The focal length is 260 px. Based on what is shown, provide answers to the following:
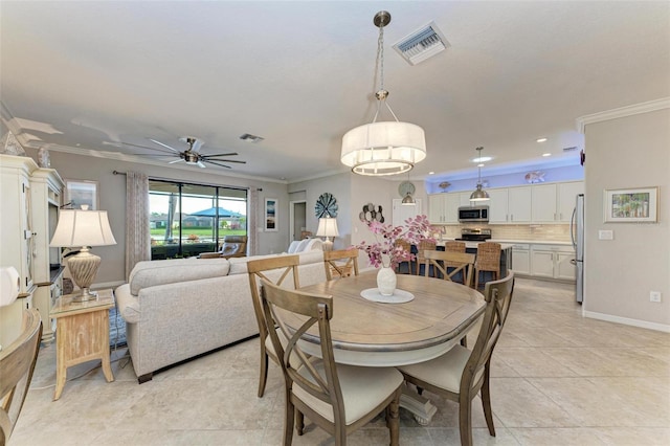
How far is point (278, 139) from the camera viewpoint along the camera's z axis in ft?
13.7

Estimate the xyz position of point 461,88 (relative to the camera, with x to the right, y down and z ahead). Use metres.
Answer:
(1.25, -1.33, 2.57)

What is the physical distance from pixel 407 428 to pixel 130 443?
161 centimetres

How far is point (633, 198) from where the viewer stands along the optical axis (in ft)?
10.0

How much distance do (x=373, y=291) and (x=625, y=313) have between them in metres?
3.48

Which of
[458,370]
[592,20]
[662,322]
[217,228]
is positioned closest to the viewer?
[458,370]

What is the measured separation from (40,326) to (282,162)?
5.13m

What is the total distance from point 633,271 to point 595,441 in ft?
8.75

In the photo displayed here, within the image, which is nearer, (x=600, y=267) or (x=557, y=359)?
(x=557, y=359)

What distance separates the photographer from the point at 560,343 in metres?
2.67

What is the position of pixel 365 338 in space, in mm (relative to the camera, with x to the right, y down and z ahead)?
(138, 516, 1160)

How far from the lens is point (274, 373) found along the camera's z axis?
2.19m

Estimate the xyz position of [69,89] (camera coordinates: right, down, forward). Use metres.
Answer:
(-2.68, -1.35, 2.63)

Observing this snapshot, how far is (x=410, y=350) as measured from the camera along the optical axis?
3.72 ft

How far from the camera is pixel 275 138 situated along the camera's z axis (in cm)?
412

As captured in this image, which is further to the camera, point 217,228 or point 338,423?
point 217,228

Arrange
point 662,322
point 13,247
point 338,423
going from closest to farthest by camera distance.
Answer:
point 338,423 → point 13,247 → point 662,322

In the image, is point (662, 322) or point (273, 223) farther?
point (273, 223)

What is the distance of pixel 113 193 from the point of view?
5113 mm

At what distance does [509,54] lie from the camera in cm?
206

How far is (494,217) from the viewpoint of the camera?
21.1ft

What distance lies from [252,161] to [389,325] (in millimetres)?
5089

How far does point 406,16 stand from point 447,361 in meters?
2.14
